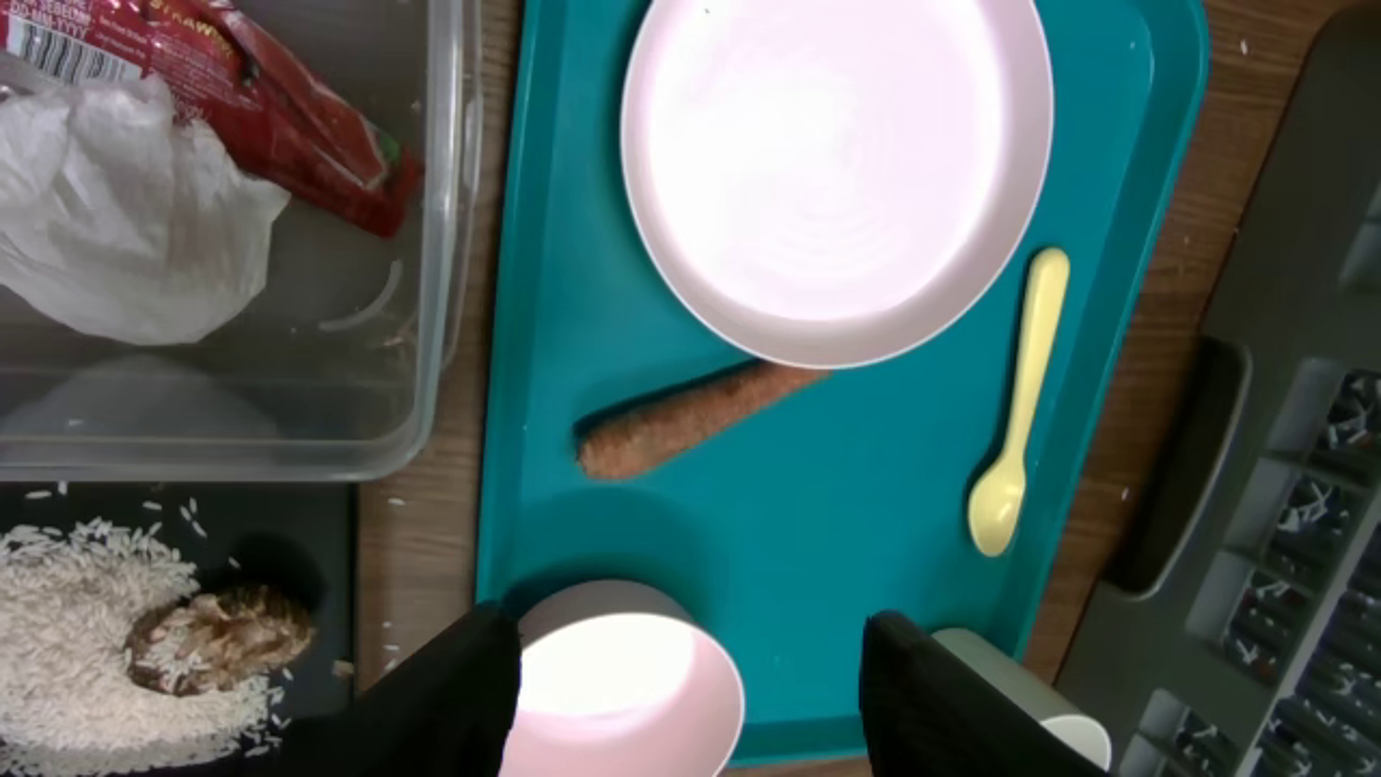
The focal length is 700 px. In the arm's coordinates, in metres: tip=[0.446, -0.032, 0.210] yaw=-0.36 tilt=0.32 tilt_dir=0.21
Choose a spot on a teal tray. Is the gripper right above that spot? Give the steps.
Teal tray: pixel (864, 497)
Going straight down, the gripper lands at: (555, 330)
Offset right in the picture ≈ 0.149 m
Offset up in the picture ≈ -0.093 m
Picture right, in the arm's axes = (cos(yaw), sin(yaw)) = (cos(-0.36), sin(-0.36)) = (0.936, -0.352)
Picture up, in the arm's axes = (-sin(yaw), cos(yaw)) = (0.352, 0.936)
Move = offset right × picture right + offset up × picture up = 0.149 × (0.936, -0.352) + (-0.093) × (0.352, 0.936) = (0.107, -0.139) m
Target = tip + move = (0.446, -0.032) + (0.107, -0.139) = (0.553, -0.171) m
Length of the move = √(0.107² + (-0.139)²) = 0.175 m
Lined up (within 0.02 m)? 0.175 ≥ 0.02, so no
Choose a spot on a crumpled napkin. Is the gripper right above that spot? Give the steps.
Crumpled napkin: pixel (119, 206)
Going straight down, the gripper lands at: (555, 330)
Offset right in the picture ≈ -0.129 m
Offset up in the picture ≈ 0.052 m
Picture right, in the arm's axes = (cos(yaw), sin(yaw)) = (cos(-0.36), sin(-0.36)) = (0.936, -0.352)
Picture up, in the arm's axes = (-sin(yaw), cos(yaw)) = (0.352, 0.936)
Move = offset right × picture right + offset up × picture up = -0.129 × (0.936, -0.352) + 0.052 × (0.352, 0.936) = (-0.102, 0.094) m
Target = tip + move = (0.446, -0.032) + (-0.102, 0.094) = (0.344, 0.062) m
Length of the move = √((-0.102)² + 0.094²) = 0.139 m
Lined up (within 0.02 m)? 0.139 ≥ 0.02, so no
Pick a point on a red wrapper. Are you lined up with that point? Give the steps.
Red wrapper: pixel (283, 89)
Going straight down, the gripper lands at: (555, 330)
Offset right in the picture ≈ -0.084 m
Offset up in the picture ≈ 0.087 m
Picture right, in the arm's axes = (cos(yaw), sin(yaw)) = (cos(-0.36), sin(-0.36)) = (0.936, -0.352)
Picture up, in the arm's axes = (-sin(yaw), cos(yaw)) = (0.352, 0.936)
Move = offset right × picture right + offset up × picture up = -0.084 × (0.936, -0.352) + 0.087 × (0.352, 0.936) = (-0.048, 0.111) m
Target = tip + move = (0.446, -0.032) + (-0.048, 0.111) = (0.398, 0.079) m
Length of the move = √((-0.048)² + 0.111²) = 0.121 m
Lined up (within 0.02 m)? 0.121 ≥ 0.02, so no
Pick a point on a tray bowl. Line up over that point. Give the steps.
Tray bowl: pixel (629, 696)
Going straight down, the gripper lands at: (555, 330)
Offset right in the picture ≈ 0.026 m
Offset up in the picture ≈ -0.183 m
Picture right, in the arm's axes = (cos(yaw), sin(yaw)) = (cos(-0.36), sin(-0.36)) = (0.936, -0.352)
Picture up, in the arm's axes = (-sin(yaw), cos(yaw)) = (0.352, 0.936)
Move = offset right × picture right + offset up × picture up = 0.026 × (0.936, -0.352) + (-0.183) × (0.352, 0.936) = (-0.040, -0.180) m
Target = tip + move = (0.446, -0.032) + (-0.040, -0.180) = (0.406, -0.212) m
Length of the move = √((-0.040)² + (-0.180)²) = 0.184 m
Lined up to begin with (within 0.02 m)? 0.184 ≥ 0.02, so no
